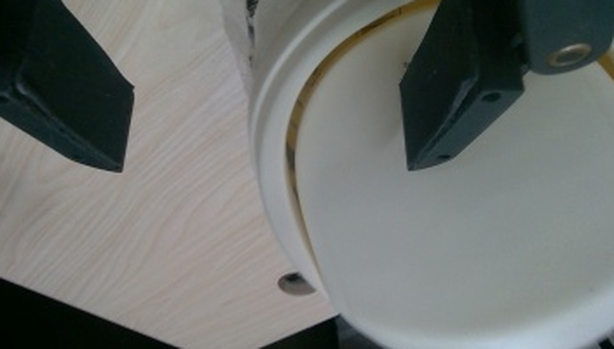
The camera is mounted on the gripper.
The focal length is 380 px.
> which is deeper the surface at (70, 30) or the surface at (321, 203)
The surface at (321, 203) is deeper.
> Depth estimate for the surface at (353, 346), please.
Its depth is about 1.726 metres.
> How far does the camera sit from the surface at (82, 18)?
About 0.239 metres.
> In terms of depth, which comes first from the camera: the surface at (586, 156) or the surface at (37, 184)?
Closer: the surface at (586, 156)
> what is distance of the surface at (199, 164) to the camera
The camera is 0.321 metres from the surface at (199, 164).
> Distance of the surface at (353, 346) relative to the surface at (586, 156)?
About 1.812 metres apart.
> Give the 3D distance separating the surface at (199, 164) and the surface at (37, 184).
The distance is about 0.153 metres.
